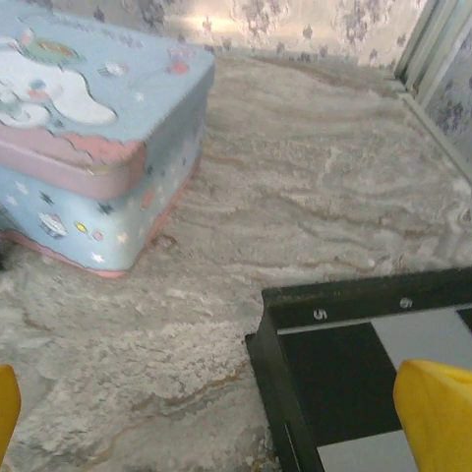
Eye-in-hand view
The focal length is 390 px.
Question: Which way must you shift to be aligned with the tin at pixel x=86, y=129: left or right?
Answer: Relative to my fingers, the tin at pixel x=86, y=129 is on my left.

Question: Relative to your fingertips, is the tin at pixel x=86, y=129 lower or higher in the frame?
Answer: In the frame, the tin at pixel x=86, y=129 appears higher than the fingertips.

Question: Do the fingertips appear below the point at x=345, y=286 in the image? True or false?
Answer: True.

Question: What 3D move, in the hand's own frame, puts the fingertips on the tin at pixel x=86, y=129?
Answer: The hand-frame displacement from the fingertips to the tin at pixel x=86, y=129 is 2.0 inches to the left, 1.7 inches up and 3.9 inches forward.

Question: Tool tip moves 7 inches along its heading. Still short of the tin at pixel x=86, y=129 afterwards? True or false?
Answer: False

